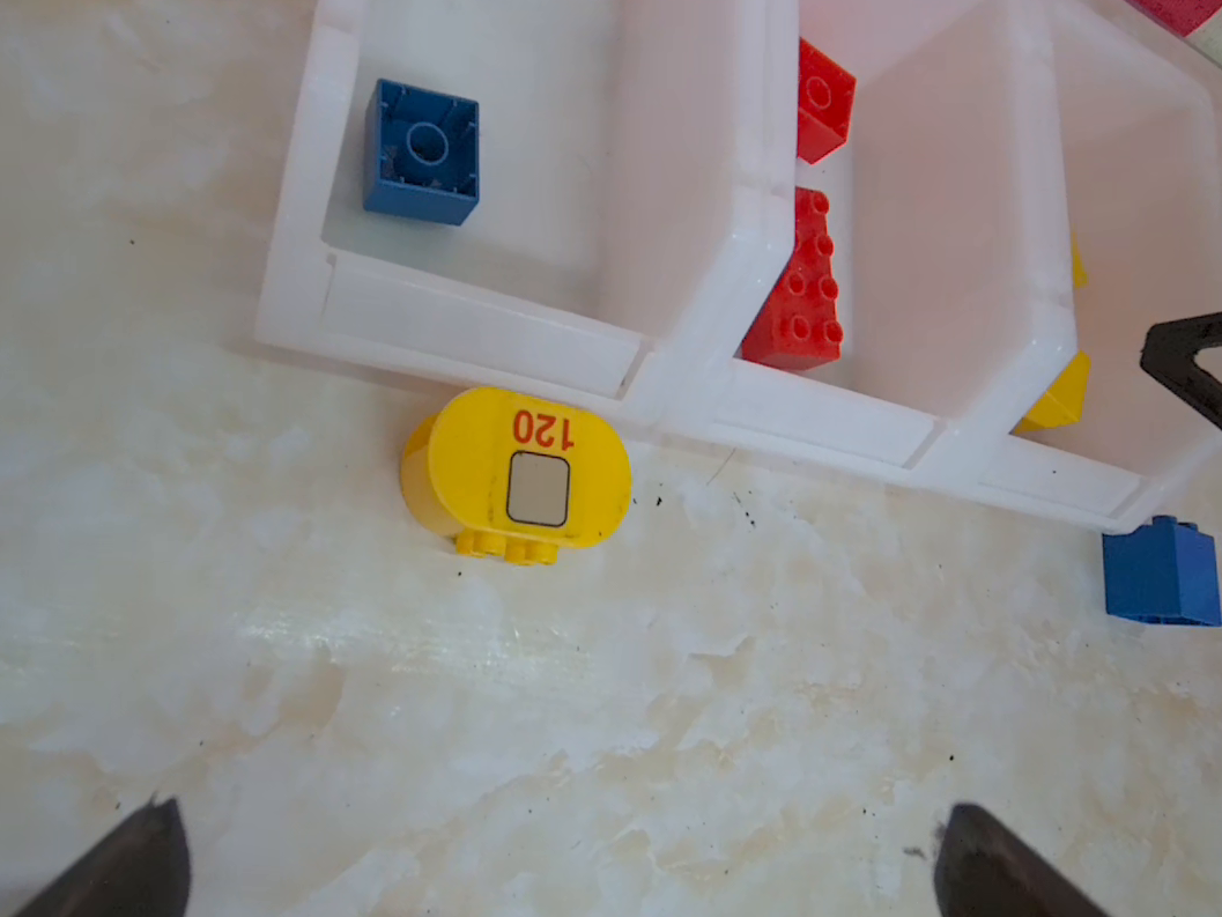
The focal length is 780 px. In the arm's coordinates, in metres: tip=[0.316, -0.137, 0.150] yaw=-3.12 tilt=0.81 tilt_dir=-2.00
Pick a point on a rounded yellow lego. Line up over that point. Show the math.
Rounded yellow lego: pixel (516, 477)
Where the gripper would land: (344, 710)
Error right in the image ≈ 0.038 m
Error up in the image ≈ 0.059 m
Image right, in the arm's axes = (cos(yaw), sin(yaw)) = (cos(-3.12), sin(-3.12)) = (-1.000, -0.022)
Image up, in the arm's axes = (-sin(yaw), cos(yaw)) = (0.022, -1.000)
Move = error right · image right + error up · image up = 0.038 · (-1.000, -0.022) + 0.059 · (0.022, -1.000) = (-0.037, -0.060) m
New position = tip + move = (0.316, -0.137) + (-0.037, -0.060) = (0.279, -0.197) m
Length of the move = √((-0.037)² + (-0.060)²) = 0.070 m
Lined up already (within 0.02 m)? 0.070 ≥ 0.02, so no
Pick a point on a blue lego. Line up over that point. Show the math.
Blue lego: pixel (424, 150)
Where the gripper would land: (344, 710)
Error right in the image ≈ 0.012 m
Error up in the image ≈ 0.157 m
Image right, in the arm's axes = (cos(yaw), sin(yaw)) = (cos(-3.12), sin(-3.12)) = (-1.000, -0.022)
Image up, in the arm's axes = (-sin(yaw), cos(yaw)) = (0.022, -1.000)
Move = error right · image right + error up · image up = 0.012 · (-1.000, -0.022) + 0.157 · (0.022, -1.000) = (-0.009, -0.157) m
New position = tip + move = (0.316, -0.137) + (-0.009, -0.157) = (0.307, -0.294) m
Length of the move = √((-0.009)² + (-0.157)²) = 0.157 m
Lined up already (within 0.02 m)? 0.157 ≥ 0.02, so no
